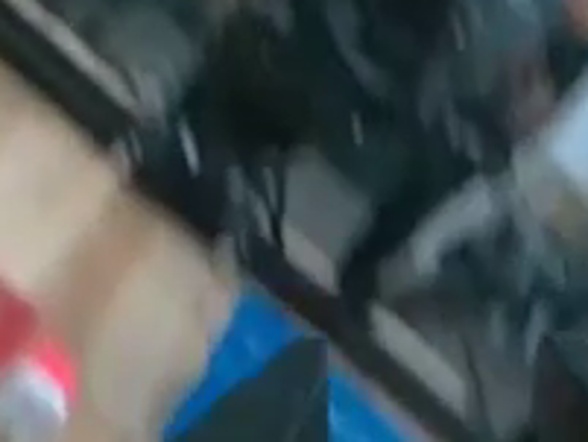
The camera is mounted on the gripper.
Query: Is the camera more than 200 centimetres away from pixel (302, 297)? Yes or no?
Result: no
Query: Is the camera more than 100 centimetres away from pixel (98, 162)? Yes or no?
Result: no
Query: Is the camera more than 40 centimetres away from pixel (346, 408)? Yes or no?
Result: yes
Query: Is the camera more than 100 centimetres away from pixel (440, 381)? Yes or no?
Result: no
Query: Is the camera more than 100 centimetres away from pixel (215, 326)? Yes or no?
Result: no
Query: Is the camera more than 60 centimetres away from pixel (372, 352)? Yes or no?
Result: yes
